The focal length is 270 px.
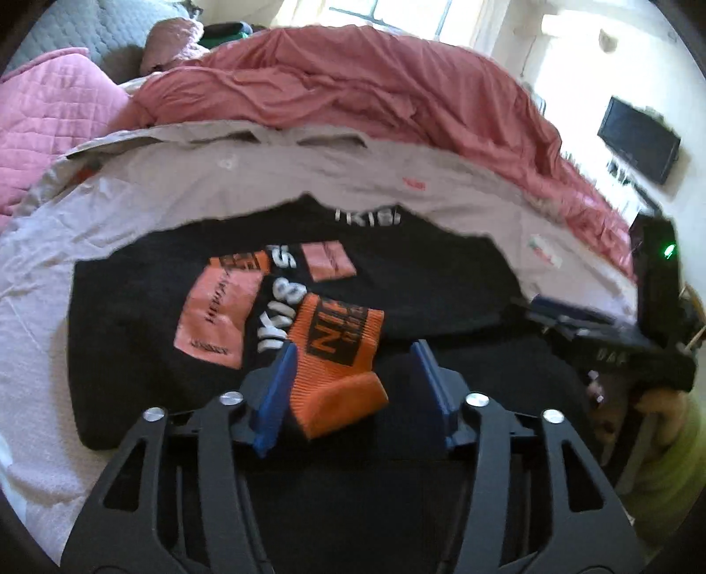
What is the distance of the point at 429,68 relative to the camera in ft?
1.65

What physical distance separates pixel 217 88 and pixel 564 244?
2.823 feet

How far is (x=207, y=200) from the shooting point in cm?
28.8

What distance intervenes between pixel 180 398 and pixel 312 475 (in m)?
0.08

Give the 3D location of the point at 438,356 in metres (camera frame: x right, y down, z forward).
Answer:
(0.067, 0.058, 0.201)

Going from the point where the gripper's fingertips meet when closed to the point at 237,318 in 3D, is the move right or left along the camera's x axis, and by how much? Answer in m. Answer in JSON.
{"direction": "left", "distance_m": 0.068}

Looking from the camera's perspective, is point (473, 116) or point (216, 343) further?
point (473, 116)

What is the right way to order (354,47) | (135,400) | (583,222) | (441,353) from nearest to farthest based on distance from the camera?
(135,400) < (441,353) < (354,47) < (583,222)

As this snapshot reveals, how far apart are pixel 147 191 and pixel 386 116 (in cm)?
54.9

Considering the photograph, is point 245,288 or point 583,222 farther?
point 583,222

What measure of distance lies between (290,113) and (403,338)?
501 millimetres

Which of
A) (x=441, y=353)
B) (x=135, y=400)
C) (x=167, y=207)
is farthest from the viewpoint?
(x=167, y=207)

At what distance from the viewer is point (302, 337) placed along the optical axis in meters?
0.16

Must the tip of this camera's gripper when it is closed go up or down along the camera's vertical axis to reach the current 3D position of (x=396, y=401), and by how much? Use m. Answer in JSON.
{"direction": "down", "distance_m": 0.043}

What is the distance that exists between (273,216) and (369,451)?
0.24 m

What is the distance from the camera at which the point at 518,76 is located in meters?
2.05

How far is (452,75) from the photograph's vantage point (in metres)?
0.52

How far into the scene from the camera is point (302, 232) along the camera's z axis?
0.27m

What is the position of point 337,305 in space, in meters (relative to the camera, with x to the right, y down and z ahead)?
(-0.010, 0.015, 0.172)

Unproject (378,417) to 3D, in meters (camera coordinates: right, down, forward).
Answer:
(0.016, 0.083, 0.152)

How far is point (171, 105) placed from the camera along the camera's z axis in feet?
1.34

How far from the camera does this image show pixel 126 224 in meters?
0.22

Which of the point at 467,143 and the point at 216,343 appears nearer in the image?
the point at 216,343

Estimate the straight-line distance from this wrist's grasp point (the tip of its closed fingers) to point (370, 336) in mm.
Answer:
37

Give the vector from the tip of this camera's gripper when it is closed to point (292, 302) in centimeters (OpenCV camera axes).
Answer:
(-3.7, -2.2, 3.5)

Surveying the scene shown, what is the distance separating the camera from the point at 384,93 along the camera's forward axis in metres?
0.53

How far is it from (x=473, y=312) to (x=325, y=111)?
0.51 metres
